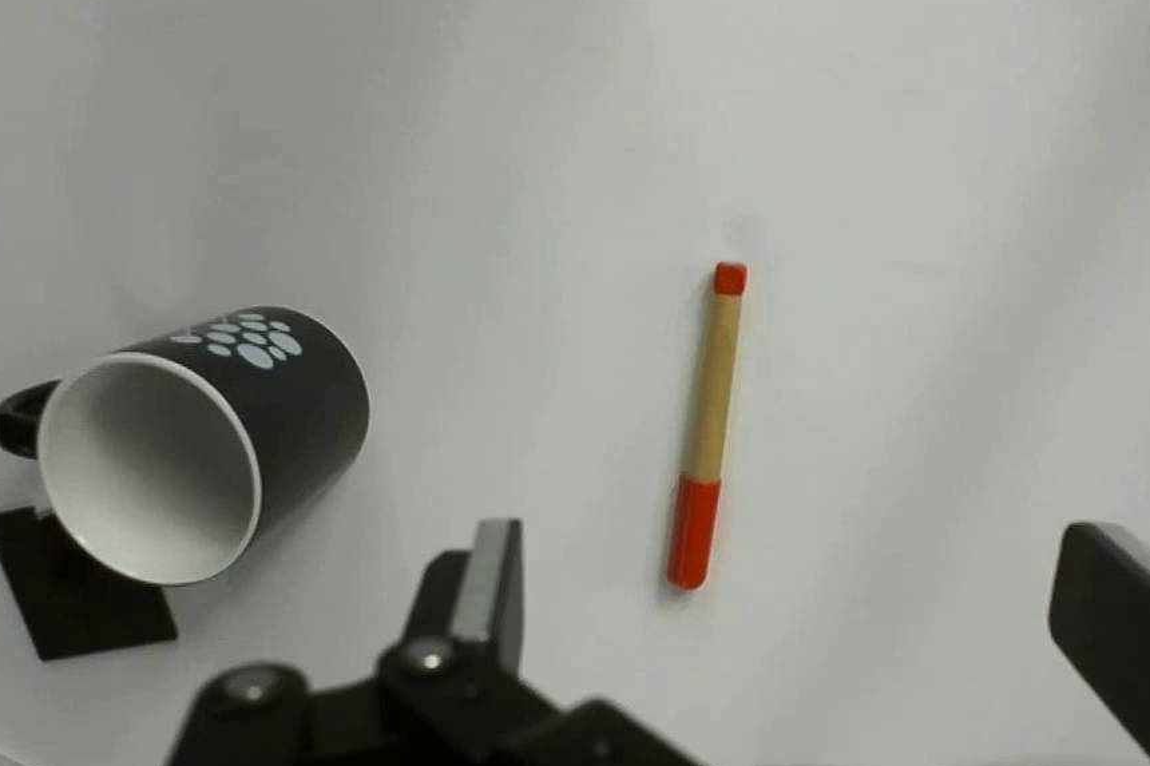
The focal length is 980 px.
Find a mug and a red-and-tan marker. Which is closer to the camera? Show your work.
Mug: at (195, 433), depth ≈ 34.6 cm
Red-and-tan marker: at (701, 473), depth ≈ 40.0 cm
Comparison: 34.6 < 40.0
Answer: mug
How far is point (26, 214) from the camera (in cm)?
42.9
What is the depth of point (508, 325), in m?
0.408
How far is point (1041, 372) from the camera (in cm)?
38.1
